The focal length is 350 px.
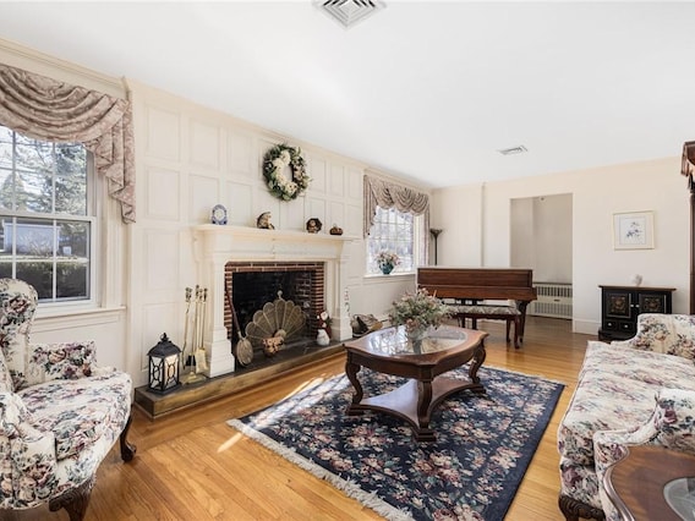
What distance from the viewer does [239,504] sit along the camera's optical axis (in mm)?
1652

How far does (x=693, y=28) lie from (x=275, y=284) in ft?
13.0

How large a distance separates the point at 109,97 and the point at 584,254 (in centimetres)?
630

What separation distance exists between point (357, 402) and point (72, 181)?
2728mm

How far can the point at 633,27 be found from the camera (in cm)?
214

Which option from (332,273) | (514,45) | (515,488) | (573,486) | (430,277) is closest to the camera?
(573,486)

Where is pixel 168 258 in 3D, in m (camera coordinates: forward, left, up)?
(2.97, 1.55, 0.02)

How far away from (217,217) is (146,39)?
143 centimetres

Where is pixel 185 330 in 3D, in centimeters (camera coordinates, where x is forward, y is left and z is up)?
(308, 145, -63)

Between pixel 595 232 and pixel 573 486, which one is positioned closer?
pixel 573 486

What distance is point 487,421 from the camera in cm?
252

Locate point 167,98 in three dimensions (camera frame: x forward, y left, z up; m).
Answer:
(2.91, 1.54, 1.38)

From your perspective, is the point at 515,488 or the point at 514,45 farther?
the point at 514,45

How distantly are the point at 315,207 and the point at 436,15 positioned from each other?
2.68 metres

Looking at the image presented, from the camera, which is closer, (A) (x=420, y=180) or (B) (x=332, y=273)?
(B) (x=332, y=273)

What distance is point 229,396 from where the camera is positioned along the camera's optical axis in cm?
291

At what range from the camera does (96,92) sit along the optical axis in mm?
2510

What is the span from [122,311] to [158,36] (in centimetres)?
199

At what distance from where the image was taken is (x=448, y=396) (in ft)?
8.95

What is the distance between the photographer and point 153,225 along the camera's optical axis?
287 cm

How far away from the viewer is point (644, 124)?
12.1ft

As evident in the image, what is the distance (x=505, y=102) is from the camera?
312 cm

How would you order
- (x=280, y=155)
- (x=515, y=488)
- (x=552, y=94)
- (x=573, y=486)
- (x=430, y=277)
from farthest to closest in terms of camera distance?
(x=430, y=277) → (x=280, y=155) → (x=552, y=94) → (x=515, y=488) → (x=573, y=486)
